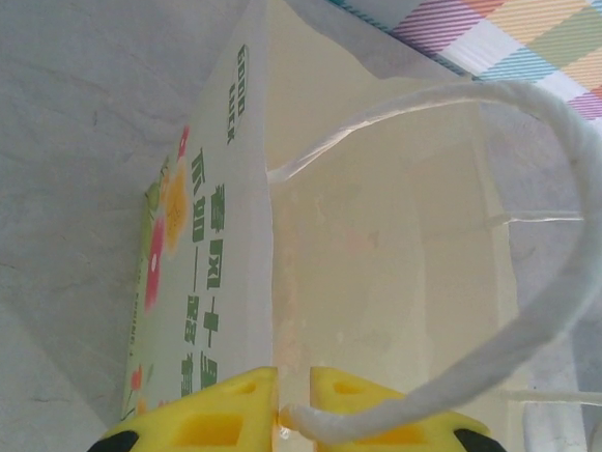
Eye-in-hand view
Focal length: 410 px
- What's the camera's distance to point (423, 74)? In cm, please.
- 60.0cm.
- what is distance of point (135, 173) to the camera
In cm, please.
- 36.1cm.
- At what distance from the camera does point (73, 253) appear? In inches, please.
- 12.7in.
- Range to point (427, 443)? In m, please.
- 0.060m.
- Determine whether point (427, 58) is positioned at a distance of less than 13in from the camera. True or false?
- False.
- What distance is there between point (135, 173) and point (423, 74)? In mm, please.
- 441mm.
